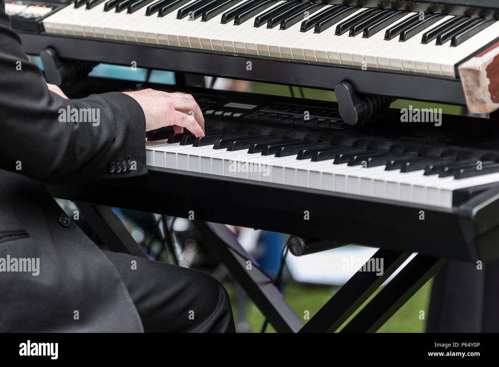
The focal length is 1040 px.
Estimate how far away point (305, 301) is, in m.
2.751
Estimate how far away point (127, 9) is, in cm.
171.4
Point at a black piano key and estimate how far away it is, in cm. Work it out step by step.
Position in the image: (417, 163)
Endpoints: (384, 168), (453, 159)
Apparent span = √((453 - 384)² + (168 - 159)²) = 70 px
True span ≈ 9.4 cm
Depth = focal length · true span / apparent span = 1040 · 9.4 / 70 = 139.7 cm
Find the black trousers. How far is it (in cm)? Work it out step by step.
Position in the image: (174, 296)
Endpoints: (104, 251), (233, 324)
Apparent span = √((233 - 104)² + (324 - 251)²) = 148 px
True span ≈ 22.9 cm
Depth = focal length · true span / apparent span = 1040 · 22.9 / 148 = 160.9 cm
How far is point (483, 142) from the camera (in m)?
1.504
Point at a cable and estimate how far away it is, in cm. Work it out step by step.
Position in the image: (278, 280)
Endpoints: (263, 331), (287, 242)
Apparent span = √((287 - 263)² + (331 - 242)²) = 92 px
True span ≈ 18.0 cm
Depth = focal length · true span / apparent span = 1040 · 18.0 / 92 = 203.5 cm
